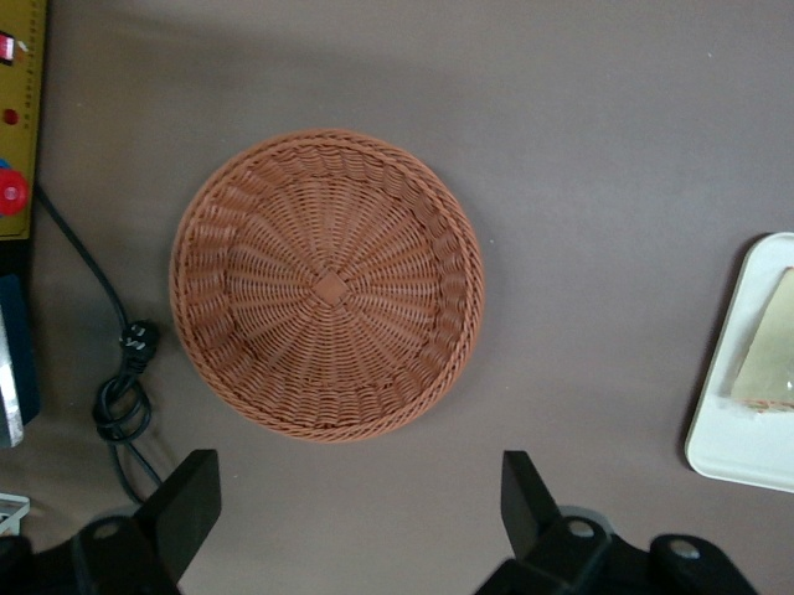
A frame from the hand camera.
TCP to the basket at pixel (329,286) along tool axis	32.9 cm.
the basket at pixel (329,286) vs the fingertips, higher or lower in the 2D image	Higher.
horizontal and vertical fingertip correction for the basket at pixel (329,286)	Left: 5.7 cm, up: 1.5 cm.
